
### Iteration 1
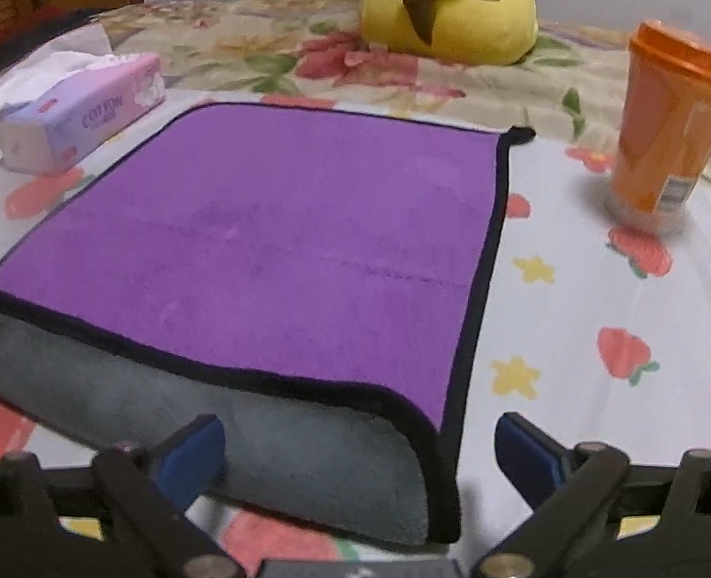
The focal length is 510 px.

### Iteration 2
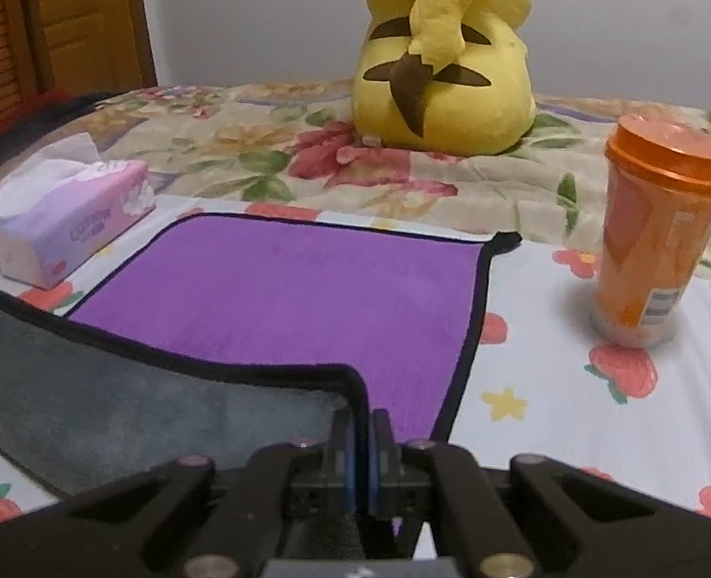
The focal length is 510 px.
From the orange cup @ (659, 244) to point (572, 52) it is 1.383 m.
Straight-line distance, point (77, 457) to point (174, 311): 0.163 m.
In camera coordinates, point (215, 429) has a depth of 0.172 m.
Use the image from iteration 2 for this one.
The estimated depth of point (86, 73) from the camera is 1.496 m.
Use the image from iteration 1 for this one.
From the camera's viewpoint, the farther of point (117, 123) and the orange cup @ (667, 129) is point (117, 123).
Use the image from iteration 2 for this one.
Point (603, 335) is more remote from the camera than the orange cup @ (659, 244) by 0.057 m.
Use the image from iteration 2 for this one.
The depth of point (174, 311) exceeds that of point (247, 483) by 0.263 m.
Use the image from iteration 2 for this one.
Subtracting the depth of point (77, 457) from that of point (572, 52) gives 1.138 m.
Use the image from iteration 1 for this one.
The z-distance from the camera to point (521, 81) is 0.543 m.
